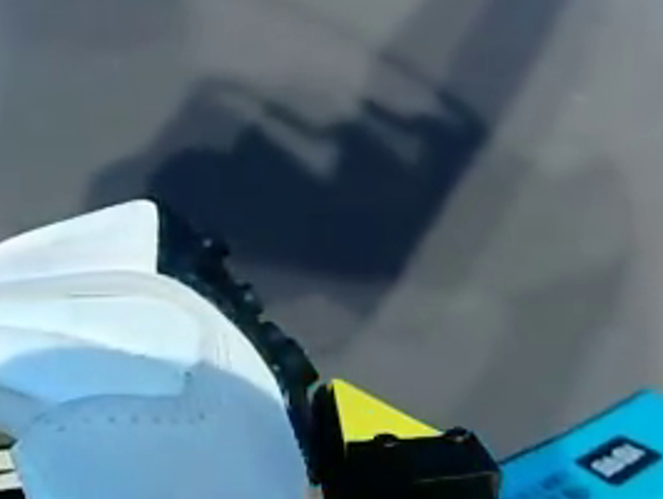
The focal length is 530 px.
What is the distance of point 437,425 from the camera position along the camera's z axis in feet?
1.268

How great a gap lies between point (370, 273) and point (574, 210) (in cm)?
18.8

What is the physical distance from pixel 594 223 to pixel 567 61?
140mm

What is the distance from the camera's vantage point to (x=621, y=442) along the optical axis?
14.80 inches

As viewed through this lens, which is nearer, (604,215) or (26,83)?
(26,83)

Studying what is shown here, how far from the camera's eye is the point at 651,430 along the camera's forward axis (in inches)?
14.87

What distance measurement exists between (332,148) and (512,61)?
16.9 cm

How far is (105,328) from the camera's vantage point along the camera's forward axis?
77mm

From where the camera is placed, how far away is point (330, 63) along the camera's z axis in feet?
1.141

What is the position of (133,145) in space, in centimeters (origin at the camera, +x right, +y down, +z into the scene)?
(-12.8, -6.5, 31.8)

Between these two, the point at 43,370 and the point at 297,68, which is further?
the point at 297,68

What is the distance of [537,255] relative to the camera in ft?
1.315

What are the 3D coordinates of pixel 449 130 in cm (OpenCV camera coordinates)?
(8.8, -8.5, 37.4)

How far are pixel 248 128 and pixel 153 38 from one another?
0.089 metres

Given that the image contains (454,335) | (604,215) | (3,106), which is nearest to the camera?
(3,106)

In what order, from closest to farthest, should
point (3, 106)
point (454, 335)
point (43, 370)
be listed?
point (43, 370), point (3, 106), point (454, 335)

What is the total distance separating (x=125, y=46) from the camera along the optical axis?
311 mm

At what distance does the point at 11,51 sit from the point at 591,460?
53.2 centimetres

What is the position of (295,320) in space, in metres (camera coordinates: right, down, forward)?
(-0.024, 0.048, 0.354)

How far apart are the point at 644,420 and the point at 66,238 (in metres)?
0.472

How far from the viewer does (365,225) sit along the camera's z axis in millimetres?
362

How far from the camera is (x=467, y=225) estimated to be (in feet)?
1.255

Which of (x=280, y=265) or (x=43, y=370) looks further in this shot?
(x=280, y=265)
